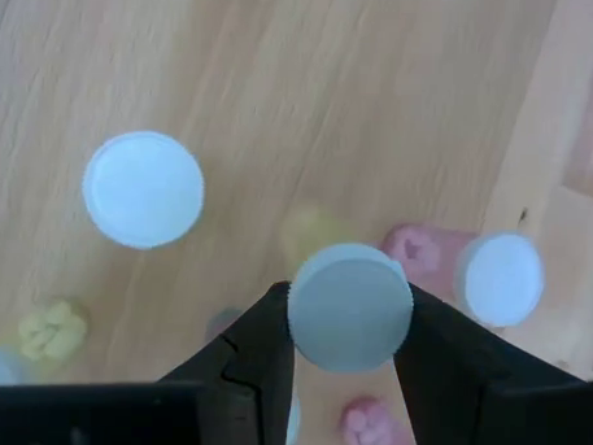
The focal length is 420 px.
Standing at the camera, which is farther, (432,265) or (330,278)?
(432,265)

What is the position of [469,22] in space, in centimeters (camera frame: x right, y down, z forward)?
(7.3, -8.4, 17.6)

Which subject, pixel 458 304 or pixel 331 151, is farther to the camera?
pixel 331 151

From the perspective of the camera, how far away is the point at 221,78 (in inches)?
6.13

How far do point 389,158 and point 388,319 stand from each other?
0.101 metres

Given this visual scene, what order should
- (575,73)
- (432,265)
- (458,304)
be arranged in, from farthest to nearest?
(575,73)
(432,265)
(458,304)

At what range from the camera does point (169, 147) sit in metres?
0.095

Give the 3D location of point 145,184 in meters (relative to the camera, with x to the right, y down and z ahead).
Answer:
(-0.034, -0.008, 0.094)

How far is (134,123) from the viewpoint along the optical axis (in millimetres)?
150

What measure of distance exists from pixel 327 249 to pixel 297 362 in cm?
9.7

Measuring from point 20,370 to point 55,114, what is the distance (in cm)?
8.8

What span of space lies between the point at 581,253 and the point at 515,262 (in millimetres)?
175

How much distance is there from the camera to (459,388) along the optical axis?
0.065 meters

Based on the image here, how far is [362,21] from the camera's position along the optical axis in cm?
16.6

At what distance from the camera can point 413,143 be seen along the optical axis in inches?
6.87

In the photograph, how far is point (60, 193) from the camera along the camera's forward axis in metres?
0.146

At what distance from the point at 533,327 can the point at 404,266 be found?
0.129 metres

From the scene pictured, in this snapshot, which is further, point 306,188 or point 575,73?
point 575,73

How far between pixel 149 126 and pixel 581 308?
0.266 metres

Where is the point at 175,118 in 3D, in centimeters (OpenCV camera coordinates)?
(-4.4, -3.8, 15.3)

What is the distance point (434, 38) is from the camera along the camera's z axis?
173 mm

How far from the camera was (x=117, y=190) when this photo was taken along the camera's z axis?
0.093m

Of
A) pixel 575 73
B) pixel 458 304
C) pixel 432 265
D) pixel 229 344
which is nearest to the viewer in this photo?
pixel 229 344
